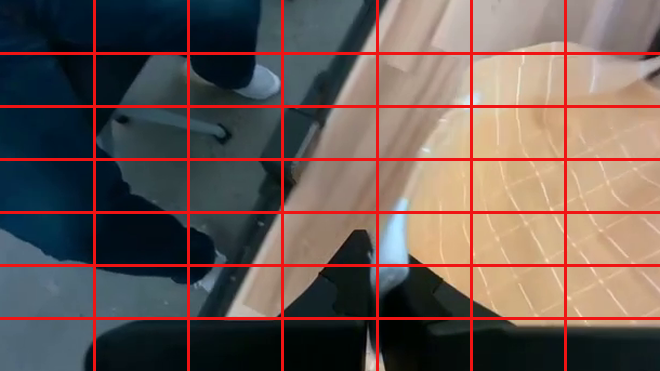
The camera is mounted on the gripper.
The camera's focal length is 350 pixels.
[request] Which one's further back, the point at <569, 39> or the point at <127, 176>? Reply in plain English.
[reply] Given the point at <569, 39> and the point at <127, 176>, the farther one from the lens is the point at <127, 176>.
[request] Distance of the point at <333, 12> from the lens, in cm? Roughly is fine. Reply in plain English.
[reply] As far as I can tell, the point at <333, 12> is 118 centimeters from the camera.
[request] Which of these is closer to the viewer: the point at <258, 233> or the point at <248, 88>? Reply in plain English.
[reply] Of the point at <258, 233> and the point at <248, 88>, nearest the camera position is the point at <258, 233>.
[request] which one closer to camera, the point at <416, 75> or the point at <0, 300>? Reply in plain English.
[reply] In the depth comparison of the point at <416, 75> and the point at <0, 300>, the closer one is the point at <416, 75>.
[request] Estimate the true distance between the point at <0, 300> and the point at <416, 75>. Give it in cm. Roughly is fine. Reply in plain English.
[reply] A straight line from the point at <0, 300> to the point at <416, 75> would be 133 centimeters long.
